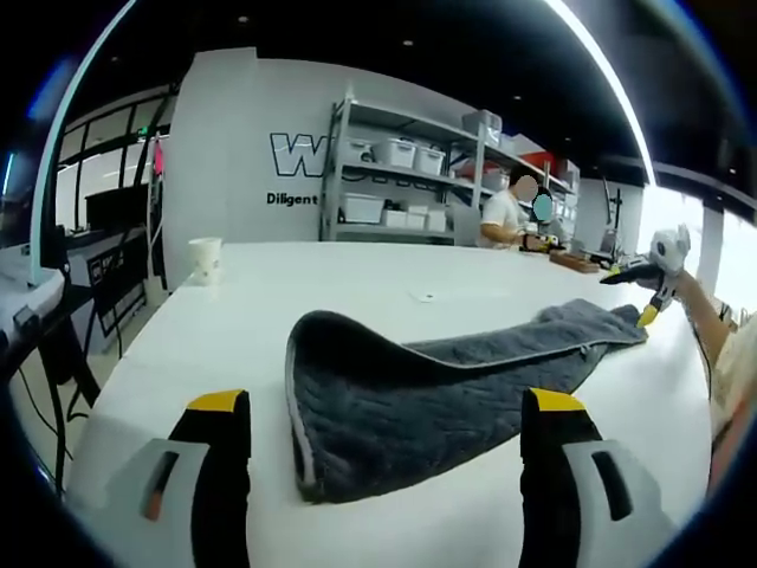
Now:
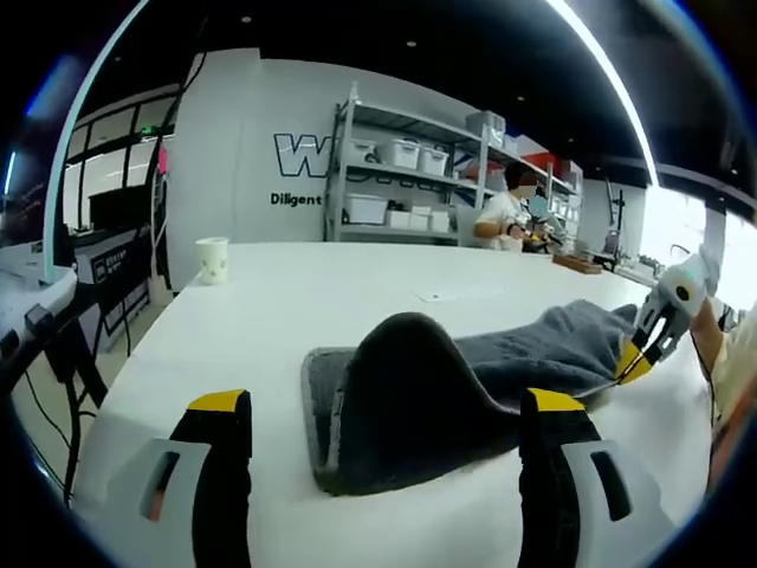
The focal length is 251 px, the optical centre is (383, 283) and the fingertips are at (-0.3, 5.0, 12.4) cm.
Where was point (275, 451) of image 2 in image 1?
[269, 453]
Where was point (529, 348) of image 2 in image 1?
[524, 348]
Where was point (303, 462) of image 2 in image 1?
[289, 468]
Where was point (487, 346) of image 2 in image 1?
[483, 345]
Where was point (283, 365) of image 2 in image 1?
[275, 365]
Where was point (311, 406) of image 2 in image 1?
[298, 410]
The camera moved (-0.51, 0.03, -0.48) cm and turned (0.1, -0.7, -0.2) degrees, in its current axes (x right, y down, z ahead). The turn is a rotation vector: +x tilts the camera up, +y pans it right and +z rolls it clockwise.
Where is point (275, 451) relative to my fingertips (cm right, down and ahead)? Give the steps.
In image 1: (269, 453)
Lens distortion: too large to triangulate
Estimated depth ≈ 13.3 cm
Right of the camera ≈ -7.5 cm
Down from the camera ≈ 11.6 cm
Offset = (right, down, depth) - fingertips = (-7.5, 11.6, 13.3) - (-0.3, 5.0, 12.4) = (-7.2, 6.6, 0.9) cm
Between the fingers? no
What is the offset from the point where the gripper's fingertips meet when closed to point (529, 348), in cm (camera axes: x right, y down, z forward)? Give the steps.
In image 1: (524, 348)
Lens distortion: too large to triangulate
Estimated depth ≈ 29.3 cm
Right of the camera ≈ 19.9 cm
Down from the camera ≈ 8.9 cm
Offset = (right, down, depth) - fingertips = (19.9, 8.9, 29.3) - (-0.3, 5.0, 12.4) = (20.2, 3.9, 16.9) cm
Between the fingers? no
